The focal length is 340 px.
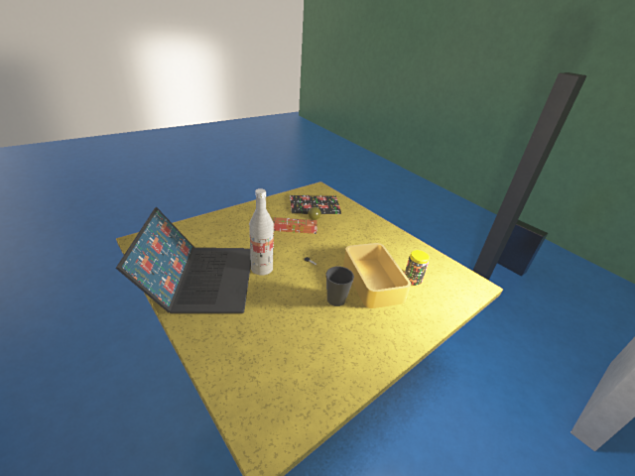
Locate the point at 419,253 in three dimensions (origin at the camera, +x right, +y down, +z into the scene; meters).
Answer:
(0.344, 0.052, 1.145)

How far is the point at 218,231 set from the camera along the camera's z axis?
1.356 metres

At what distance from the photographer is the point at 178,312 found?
38.77 inches

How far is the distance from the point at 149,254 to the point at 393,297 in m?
0.753

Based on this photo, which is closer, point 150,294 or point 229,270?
point 150,294

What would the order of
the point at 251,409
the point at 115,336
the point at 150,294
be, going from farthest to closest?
the point at 115,336, the point at 150,294, the point at 251,409

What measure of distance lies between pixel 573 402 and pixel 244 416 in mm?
1941

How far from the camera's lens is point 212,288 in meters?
1.071

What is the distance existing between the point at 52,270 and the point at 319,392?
2.407 meters

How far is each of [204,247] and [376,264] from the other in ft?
2.110

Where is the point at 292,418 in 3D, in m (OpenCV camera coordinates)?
(-0.057, 0.409, 0.764)

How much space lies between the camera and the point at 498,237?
217.7 cm

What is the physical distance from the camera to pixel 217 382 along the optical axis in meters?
0.823

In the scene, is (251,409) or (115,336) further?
(115,336)

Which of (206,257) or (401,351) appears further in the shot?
(206,257)

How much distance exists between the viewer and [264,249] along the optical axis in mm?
1100

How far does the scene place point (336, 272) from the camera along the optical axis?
1.072 meters

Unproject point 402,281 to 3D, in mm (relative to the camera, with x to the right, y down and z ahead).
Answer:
(279, 142, 1112)

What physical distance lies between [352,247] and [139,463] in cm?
129.2

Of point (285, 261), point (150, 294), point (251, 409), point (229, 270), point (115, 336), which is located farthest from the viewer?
point (115, 336)

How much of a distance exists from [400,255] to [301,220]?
0.424 metres

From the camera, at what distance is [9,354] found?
1799mm

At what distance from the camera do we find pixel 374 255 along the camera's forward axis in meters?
1.268
